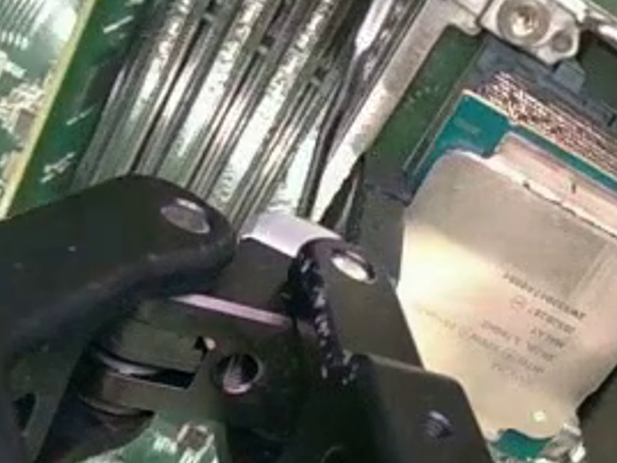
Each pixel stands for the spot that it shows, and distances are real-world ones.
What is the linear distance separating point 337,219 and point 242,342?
0.070 meters

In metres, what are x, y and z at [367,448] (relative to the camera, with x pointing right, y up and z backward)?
(0.005, -0.020, -0.083)

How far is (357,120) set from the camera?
0.553 ft

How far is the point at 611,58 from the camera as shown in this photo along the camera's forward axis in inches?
6.11

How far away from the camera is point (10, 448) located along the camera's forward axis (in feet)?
0.232

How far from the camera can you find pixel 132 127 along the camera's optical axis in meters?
0.175

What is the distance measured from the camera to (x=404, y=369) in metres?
0.094

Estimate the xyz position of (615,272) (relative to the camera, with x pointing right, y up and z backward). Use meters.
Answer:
(0.049, -0.006, -0.140)

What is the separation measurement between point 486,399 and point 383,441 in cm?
7.5

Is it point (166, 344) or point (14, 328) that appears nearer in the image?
point (14, 328)

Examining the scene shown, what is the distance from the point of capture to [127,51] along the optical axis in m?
0.166

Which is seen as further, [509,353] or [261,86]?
[261,86]

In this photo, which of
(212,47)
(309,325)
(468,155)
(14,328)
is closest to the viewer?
(14,328)

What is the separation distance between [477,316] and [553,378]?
1.8 cm

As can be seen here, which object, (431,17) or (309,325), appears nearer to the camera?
(309,325)

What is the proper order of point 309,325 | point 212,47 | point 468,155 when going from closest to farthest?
point 309,325, point 468,155, point 212,47

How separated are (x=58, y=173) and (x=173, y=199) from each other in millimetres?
59

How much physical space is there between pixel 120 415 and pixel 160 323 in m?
0.011

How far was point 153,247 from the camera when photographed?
104 mm

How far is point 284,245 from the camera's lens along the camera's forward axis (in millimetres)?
126

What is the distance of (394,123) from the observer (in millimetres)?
167

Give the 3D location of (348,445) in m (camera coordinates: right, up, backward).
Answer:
(0.004, -0.021, -0.087)

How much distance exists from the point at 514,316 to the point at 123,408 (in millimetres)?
67
